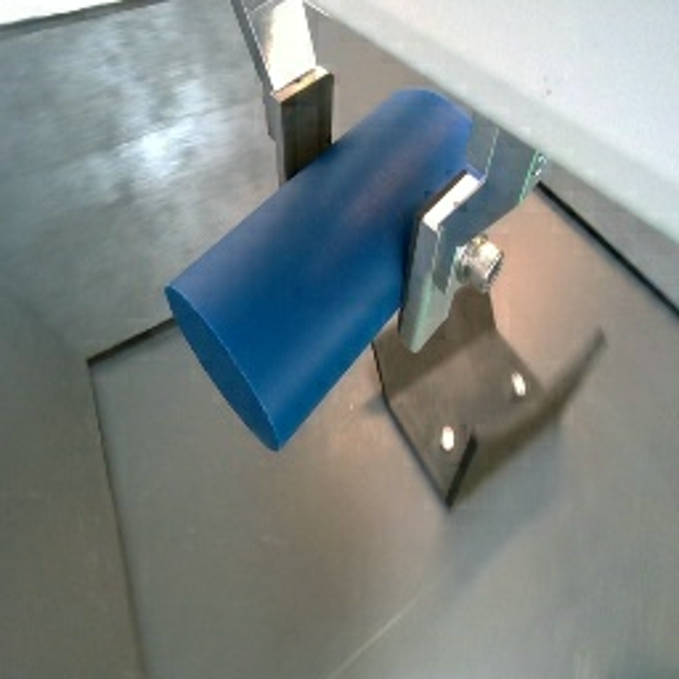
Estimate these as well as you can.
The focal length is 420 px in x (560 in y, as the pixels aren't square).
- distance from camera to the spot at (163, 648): 25.0 centimeters
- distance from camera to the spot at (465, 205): 11.5 centimeters
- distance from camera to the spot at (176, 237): 36.7 centimeters
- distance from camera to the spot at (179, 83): 36.4 centimeters
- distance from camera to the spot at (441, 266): 12.1 centimeters
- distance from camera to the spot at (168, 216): 36.4 centimeters
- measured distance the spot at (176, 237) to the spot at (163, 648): 24.3 centimeters
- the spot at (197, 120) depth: 37.1 centimeters
